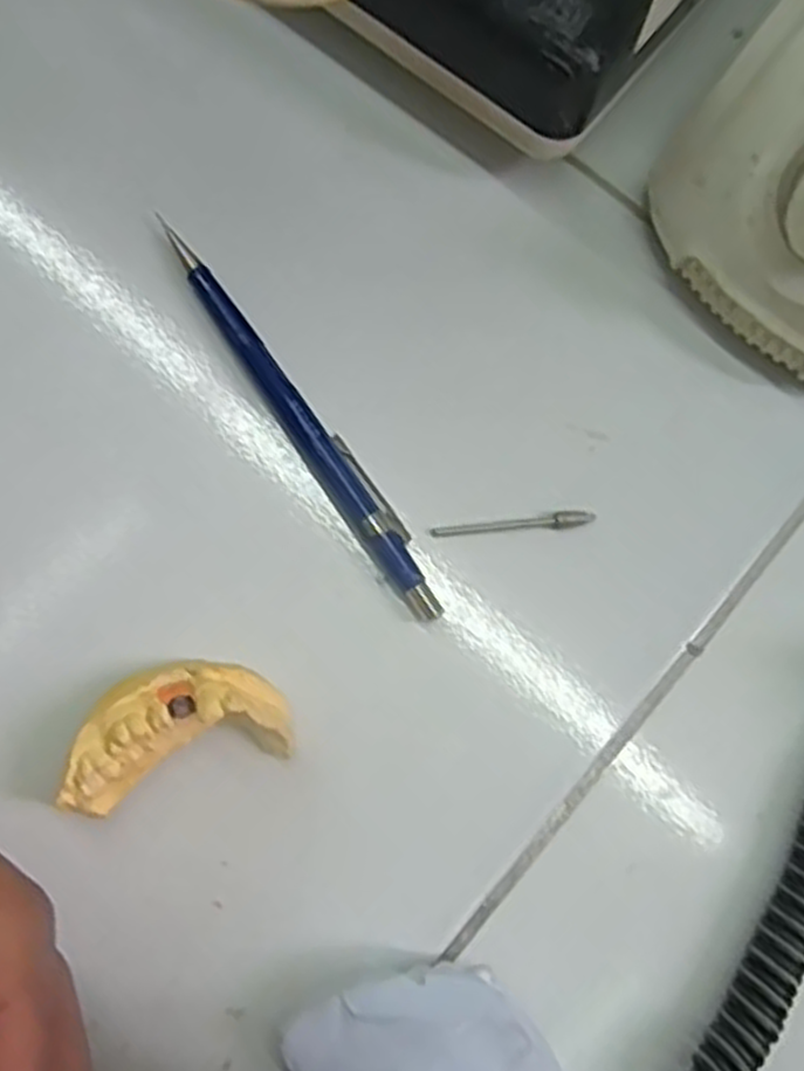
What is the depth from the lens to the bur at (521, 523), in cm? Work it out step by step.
Edges: (429, 530), (596, 517)
Actual size across the view: about 4.7 cm
Apparent size = sqrt((596 - 429)^2 + (530 - 517)^2) = 168 px
Focal length: about 880 px
Depth = focal length * actual size / apparent size = 880 * 4.7 / 168 = 24.6 cm
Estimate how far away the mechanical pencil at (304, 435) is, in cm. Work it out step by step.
Edges: (164, 221), (438, 619)
Actual size across the view: about 13.8 cm
Apparent size = sqrt((438 - 164)^2 + (619 - 221)^2) = 483 px
Depth = focal length * actual size / apparent size = 880 * 13.8 / 483 = 25.1 cm
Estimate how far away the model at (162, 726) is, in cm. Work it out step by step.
Edges: (55, 798), (291, 722)
Actual size across the view: about 6.3 cm
Apparent size = sqrt((291 - 55)^2 + (798 - 722)^2) = 248 px
Depth = focal length * actual size / apparent size = 880 * 6.3 / 248 = 22.4 cm
